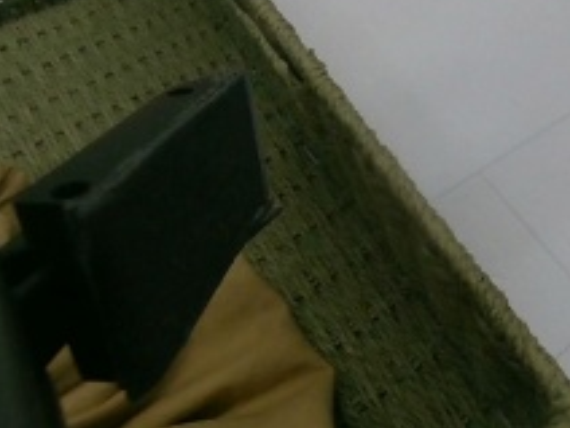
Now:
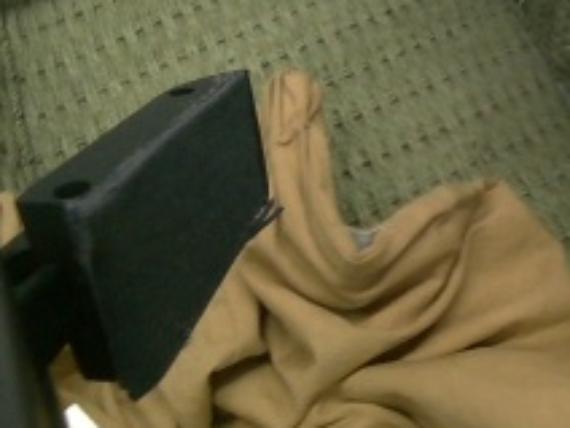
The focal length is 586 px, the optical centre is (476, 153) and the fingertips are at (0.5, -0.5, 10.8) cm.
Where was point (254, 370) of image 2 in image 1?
out of view
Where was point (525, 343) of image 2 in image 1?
[239, 411]
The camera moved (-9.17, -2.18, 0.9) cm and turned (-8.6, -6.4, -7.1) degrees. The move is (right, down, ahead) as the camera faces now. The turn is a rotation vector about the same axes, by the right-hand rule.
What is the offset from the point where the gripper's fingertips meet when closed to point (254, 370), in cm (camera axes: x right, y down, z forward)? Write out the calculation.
Match in image 1: out of view, so can't triangulate
Estimated depth: about 21.3 cm
Right of the camera = (x - centre x) * depth / focal length = (254 - 476) * 21.3 / 586 = -8.1 cm
Down from the camera = (y - centre y) * depth / focal length = (370 - 153) * 21.3 / 586 = 7.9 cm
From the fingertips = (right, down, depth) - fingertips = (-8.1, 7.9, 21.3) - (0.5, -0.5, 10.8) = (-8.6, 8.4, 10.5) cm
Between the fingers? no
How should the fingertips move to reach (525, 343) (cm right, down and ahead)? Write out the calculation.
Match in image 1: (239, 411)
Lens distortion: small
Corrected for the turn = (239, 411) rotated by (8.6, 6.4, 7.1) degrees = (299, 280)
Disparity in x = 299 - 525 = -226 px
Pixels from centre = 299 - 476 = -177 px
Depth = (focal length * move right - pixels from centre * move ahead) / disparity = (586 * (-9.17) - (-177) * 0.9) / (-226) = (-5373.62 - (-159.3)) / (-226) = -5214.32 / (-226) = 23.1 cm
Right of the camera = (x - centre x) * depth / focal length = (525 - 476) * 23.1 / 586 = 1.9 cm
Down from the camera = (y - centre y) * depth / focal length = (343 - 153) * 23.1 / 586 = 7.5 cm
From the fingertips = (right, down, depth) - fingertips = (1.9, 7.5, 23.1) - (0.5, -0.5, 10.8) = (1.4, 8.0, 12.3) cm
Between the fingers? no
